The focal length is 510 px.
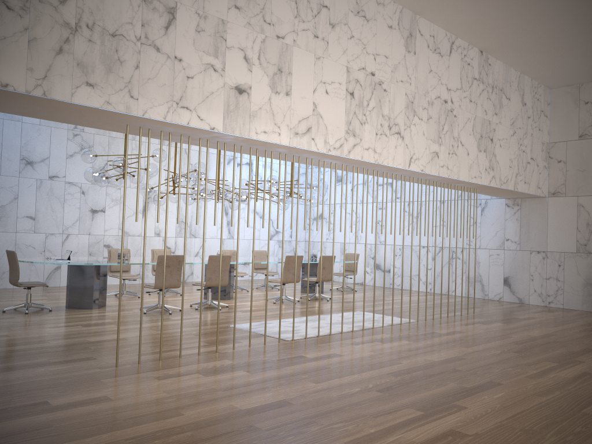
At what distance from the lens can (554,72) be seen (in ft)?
35.1

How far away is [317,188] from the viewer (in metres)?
12.5

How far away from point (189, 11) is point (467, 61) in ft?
19.0

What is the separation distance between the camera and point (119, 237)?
13142 millimetres

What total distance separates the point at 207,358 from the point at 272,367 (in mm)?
788

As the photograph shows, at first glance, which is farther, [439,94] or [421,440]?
[439,94]

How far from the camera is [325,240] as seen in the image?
1690 cm

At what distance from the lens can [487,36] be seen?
8953mm

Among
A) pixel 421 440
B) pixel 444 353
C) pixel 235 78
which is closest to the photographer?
pixel 421 440

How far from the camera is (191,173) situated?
10.8m

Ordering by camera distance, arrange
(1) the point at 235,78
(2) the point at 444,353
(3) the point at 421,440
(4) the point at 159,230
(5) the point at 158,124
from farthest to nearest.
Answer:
(4) the point at 159,230 → (2) the point at 444,353 → (1) the point at 235,78 → (5) the point at 158,124 → (3) the point at 421,440

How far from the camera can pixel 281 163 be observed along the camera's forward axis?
16.9m

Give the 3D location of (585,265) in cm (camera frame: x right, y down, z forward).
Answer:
(629, 93, 1113)

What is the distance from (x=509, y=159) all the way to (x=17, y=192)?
10.7 m

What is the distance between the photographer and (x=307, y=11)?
656cm

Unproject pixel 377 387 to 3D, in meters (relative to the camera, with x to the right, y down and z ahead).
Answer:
(0.76, 1.54, 4.76)

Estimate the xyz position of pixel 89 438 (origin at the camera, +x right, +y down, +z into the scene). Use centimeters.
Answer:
(-135, 142, 336)

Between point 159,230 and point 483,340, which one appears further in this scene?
point 159,230

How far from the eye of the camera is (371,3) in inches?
292

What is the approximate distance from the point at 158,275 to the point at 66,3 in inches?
195

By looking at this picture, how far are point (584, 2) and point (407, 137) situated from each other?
3212mm

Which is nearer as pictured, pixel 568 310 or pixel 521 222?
pixel 568 310

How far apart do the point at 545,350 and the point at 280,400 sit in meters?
4.20
